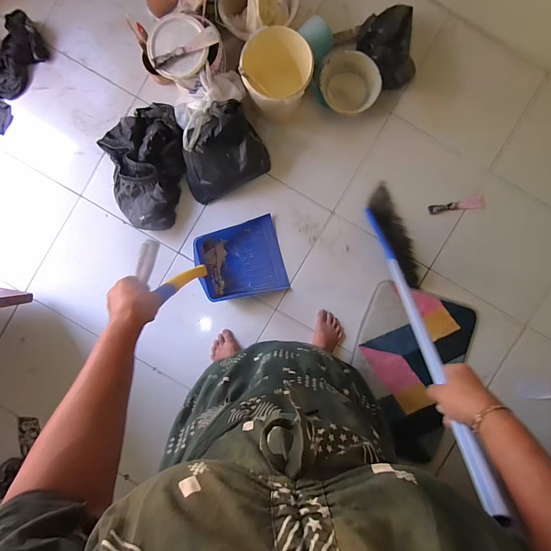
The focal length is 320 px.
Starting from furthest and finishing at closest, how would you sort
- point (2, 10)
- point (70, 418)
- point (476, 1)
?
point (476, 1) → point (2, 10) → point (70, 418)

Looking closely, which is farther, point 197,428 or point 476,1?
point 476,1

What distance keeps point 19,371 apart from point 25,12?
4.074ft

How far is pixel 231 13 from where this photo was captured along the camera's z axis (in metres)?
0.946

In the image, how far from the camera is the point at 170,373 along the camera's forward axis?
1118 millimetres

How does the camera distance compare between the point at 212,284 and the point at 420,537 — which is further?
the point at 212,284

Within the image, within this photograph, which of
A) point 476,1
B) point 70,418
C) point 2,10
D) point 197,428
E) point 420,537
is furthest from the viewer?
point 476,1

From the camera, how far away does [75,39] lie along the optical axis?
1082mm

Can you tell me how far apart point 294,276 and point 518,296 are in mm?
800

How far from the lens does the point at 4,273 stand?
1.309m

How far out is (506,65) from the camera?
3.600 feet

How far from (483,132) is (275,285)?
873 millimetres

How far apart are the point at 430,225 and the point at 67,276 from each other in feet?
4.305

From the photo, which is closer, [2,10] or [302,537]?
[302,537]

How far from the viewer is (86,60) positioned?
109.1 centimetres

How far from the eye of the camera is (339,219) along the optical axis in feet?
3.710

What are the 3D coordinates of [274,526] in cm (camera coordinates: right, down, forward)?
(-0.1, 16.5, 21.3)

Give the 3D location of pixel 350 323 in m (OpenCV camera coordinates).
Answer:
(0.264, 0.169, 1.157)

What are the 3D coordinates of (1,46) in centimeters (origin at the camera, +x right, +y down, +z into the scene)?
(-89.7, -75.0, 100.9)

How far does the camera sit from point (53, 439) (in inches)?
12.66

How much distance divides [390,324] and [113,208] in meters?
1.057

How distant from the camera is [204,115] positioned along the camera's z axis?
3.089ft

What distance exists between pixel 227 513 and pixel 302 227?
3.225 ft
